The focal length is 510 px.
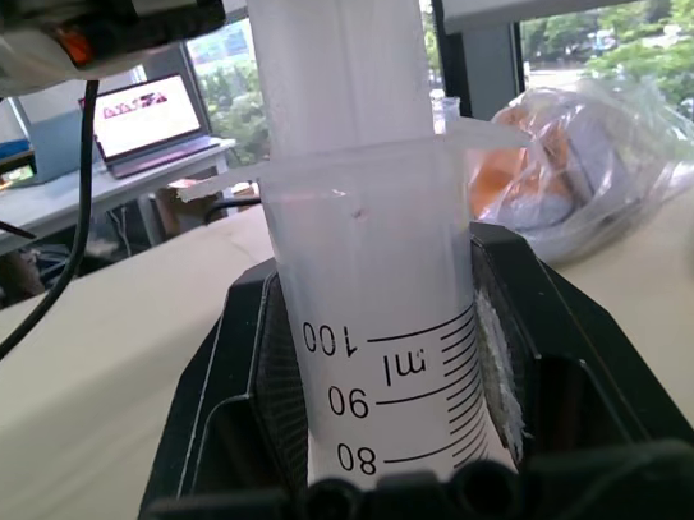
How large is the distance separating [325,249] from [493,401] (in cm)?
3.7

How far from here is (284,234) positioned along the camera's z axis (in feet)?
0.256

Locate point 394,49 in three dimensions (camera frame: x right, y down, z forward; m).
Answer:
(0.007, -0.031, 0.072)

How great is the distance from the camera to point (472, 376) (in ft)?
0.279

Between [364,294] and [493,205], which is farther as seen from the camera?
[493,205]

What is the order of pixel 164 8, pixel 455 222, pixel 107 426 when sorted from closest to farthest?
1. pixel 455 222
2. pixel 164 8
3. pixel 107 426

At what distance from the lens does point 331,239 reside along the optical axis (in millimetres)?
75

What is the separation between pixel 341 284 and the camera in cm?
7.6

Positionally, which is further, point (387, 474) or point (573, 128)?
point (573, 128)

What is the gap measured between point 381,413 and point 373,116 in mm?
46

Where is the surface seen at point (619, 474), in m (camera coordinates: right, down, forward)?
(0.030, 0.024, 0.058)

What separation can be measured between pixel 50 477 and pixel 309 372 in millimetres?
267

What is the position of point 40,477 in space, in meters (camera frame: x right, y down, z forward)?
(-0.170, 0.121, 0.273)

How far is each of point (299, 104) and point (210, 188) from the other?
23 mm

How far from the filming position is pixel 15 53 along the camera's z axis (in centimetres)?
15.8

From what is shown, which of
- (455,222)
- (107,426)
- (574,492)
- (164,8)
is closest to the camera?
(574,492)

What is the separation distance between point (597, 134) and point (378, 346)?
1.414 ft

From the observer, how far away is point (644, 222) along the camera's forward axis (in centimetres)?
42.1

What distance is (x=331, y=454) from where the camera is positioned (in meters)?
0.085

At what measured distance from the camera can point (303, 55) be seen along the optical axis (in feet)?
0.237

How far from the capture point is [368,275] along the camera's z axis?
0.075 metres

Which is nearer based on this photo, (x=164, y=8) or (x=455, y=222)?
(x=455, y=222)

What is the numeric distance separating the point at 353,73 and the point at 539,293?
0.041 metres
